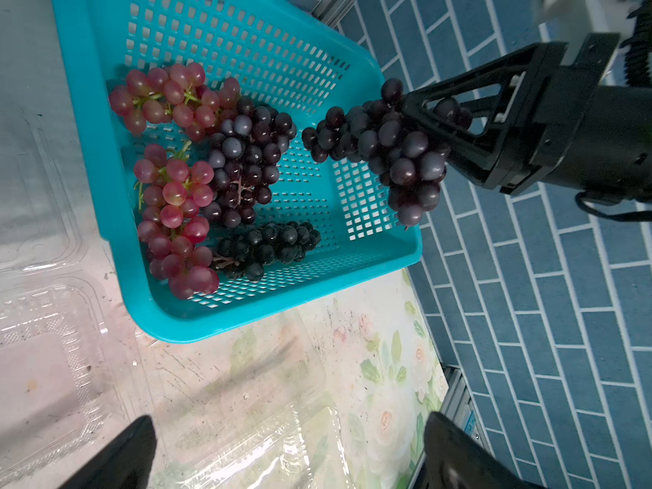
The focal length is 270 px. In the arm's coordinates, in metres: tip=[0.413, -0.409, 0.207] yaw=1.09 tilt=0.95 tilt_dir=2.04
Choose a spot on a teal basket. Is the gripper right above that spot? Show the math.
Teal basket: at (299, 68)
Spot straight below the gripper: (151, 370)
Offset right in the picture ≈ 0.108 m
Offset up in the picture ≈ 0.316 m
Picture right, in the arm's axes = (cos(yaw), sin(yaw)) = (cos(1.09), sin(1.09)) = (0.462, 0.887)
Picture up, in the arm's axes = (-sin(yaw), cos(yaw)) = (-0.887, 0.462)
Move = offset right × picture right + offset up × picture up = 0.108 × (0.462, 0.887) + 0.316 × (-0.887, 0.462) = (-0.230, 0.242) m
Target = tip + move = (0.413, -0.409) + (-0.230, 0.242) = (0.183, -0.167) m
Distance to move = √((-0.230)² + 0.242²) = 0.334 m
Lined up (within 0.02 m)? 0.334 ≥ 0.02, so no
